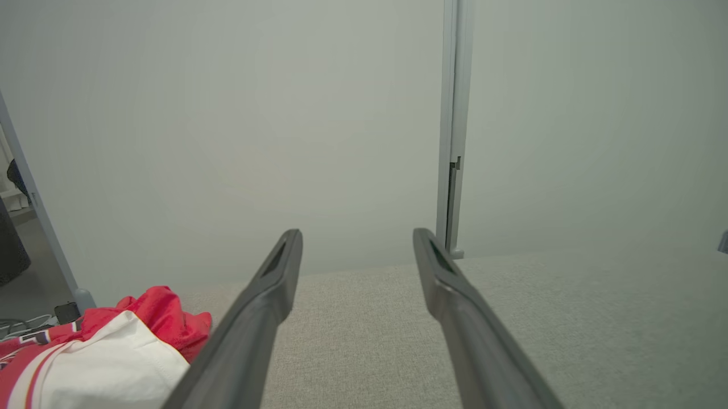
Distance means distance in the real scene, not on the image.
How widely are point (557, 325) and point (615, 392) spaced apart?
8.5 cm

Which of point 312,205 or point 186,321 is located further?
point 312,205

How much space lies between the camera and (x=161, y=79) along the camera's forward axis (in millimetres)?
569

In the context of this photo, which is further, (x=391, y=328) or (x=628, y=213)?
(x=628, y=213)

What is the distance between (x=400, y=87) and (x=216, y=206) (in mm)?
519

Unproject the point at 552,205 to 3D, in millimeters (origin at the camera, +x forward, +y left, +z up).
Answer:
(784, -539, 32)

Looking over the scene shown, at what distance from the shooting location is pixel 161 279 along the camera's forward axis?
71.2cm

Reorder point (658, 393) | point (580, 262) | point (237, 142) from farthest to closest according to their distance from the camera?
point (237, 142), point (580, 262), point (658, 393)

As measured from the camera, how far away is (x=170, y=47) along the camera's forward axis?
0.55 metres

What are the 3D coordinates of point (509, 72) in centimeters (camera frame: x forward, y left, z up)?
(65.6, -35.1, 34.7)

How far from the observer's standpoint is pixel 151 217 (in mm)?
659

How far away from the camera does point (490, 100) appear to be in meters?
0.67

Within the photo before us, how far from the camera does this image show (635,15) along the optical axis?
2.077 feet

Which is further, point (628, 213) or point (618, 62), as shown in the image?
point (628, 213)

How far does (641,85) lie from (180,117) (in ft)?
3.74

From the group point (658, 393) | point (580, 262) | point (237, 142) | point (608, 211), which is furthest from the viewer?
point (608, 211)

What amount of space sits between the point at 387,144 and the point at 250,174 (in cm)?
33.4

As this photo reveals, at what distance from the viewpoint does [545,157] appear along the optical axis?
0.73 meters

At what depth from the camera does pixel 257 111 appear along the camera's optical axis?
616 mm

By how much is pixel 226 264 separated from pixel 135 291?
9.98 inches

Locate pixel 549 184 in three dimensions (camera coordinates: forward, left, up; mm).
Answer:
(761, -516, 89)

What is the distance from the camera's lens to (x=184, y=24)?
54.3cm

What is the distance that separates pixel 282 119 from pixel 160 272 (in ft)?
1.67
